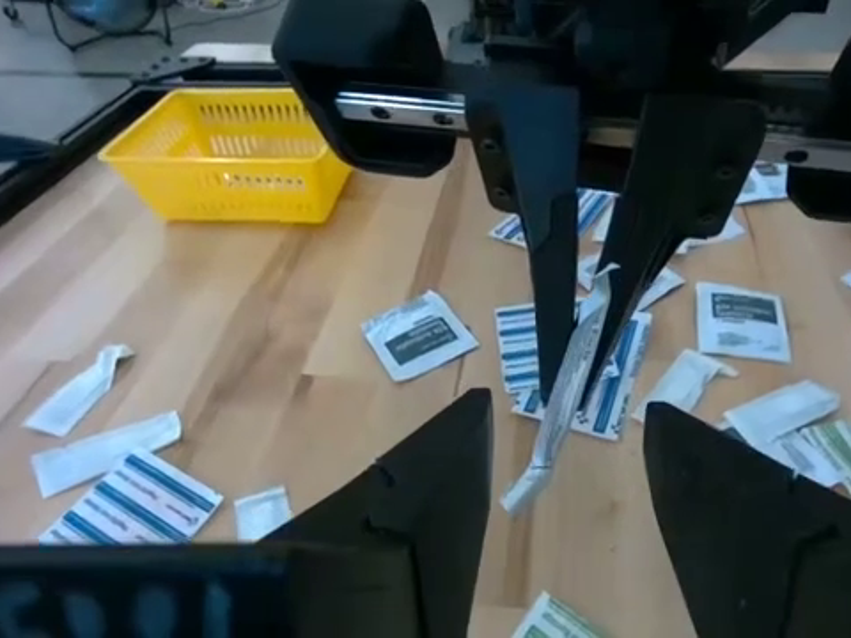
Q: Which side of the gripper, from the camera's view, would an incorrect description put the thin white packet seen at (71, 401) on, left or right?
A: right
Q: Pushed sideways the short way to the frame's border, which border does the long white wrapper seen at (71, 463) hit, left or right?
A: left
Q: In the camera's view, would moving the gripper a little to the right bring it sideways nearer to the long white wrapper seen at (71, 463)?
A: no
